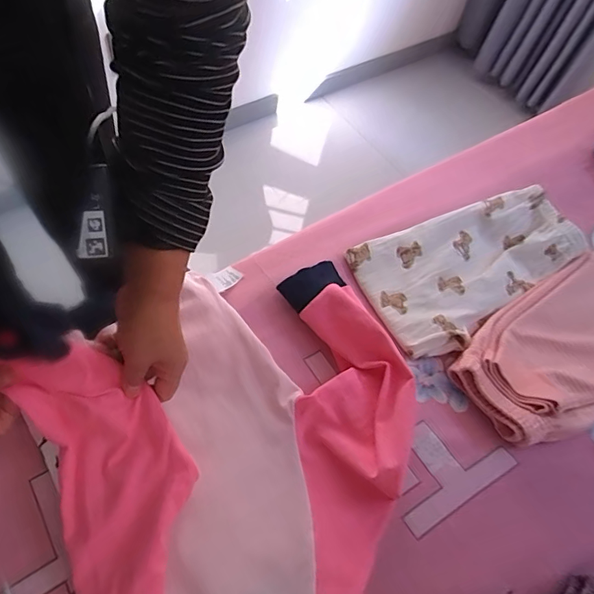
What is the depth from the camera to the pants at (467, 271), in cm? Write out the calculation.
Edges: (373, 310), (584, 234)
Actual size across the view ≈ 26.2 cm
Size in the image = √((584 − 373)² + (310 − 234)²) = 224 px
Focal length ≈ 440 px
Depth = focal length × actual size ÷ size in the image = 440 × 26.2 ÷ 224 = 51.5 cm
